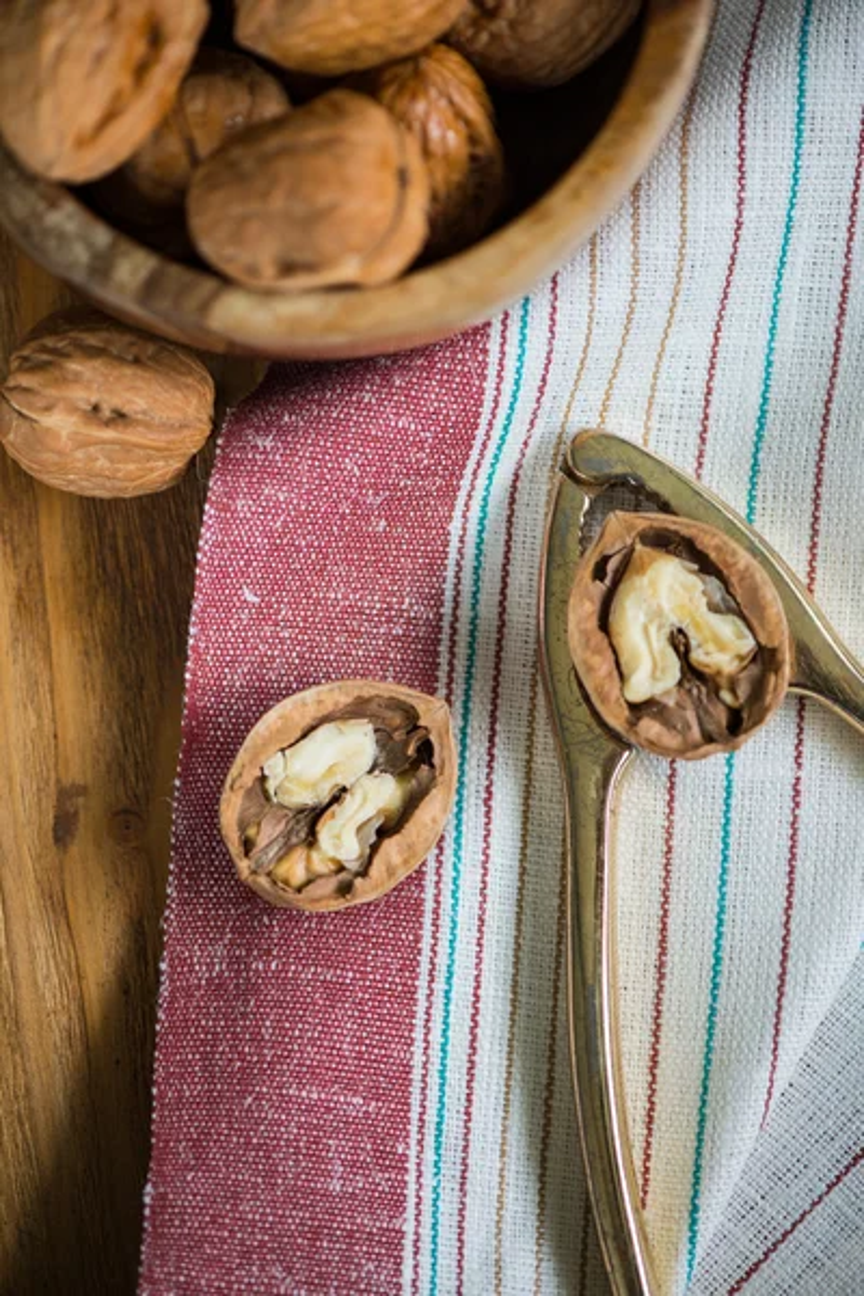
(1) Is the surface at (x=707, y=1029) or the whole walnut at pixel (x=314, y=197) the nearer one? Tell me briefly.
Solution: The whole walnut at pixel (x=314, y=197) is closer.
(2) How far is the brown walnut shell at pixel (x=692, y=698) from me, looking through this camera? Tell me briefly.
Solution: 0.382 metres, roughly.
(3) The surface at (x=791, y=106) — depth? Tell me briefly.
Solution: That's 0.404 metres.
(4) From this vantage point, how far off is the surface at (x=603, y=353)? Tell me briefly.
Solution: The camera is 0.410 metres from the surface at (x=603, y=353).
